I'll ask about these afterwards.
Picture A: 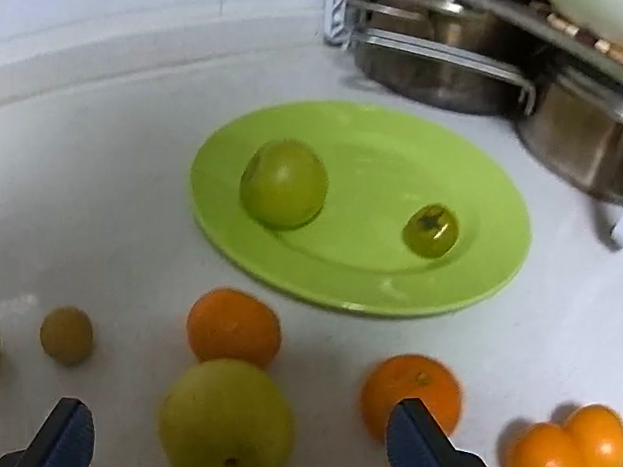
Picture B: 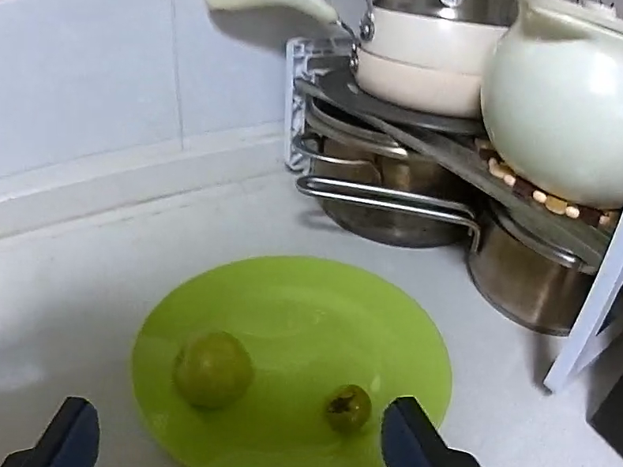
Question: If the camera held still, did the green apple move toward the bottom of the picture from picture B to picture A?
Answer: no

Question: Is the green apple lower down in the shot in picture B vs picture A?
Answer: yes

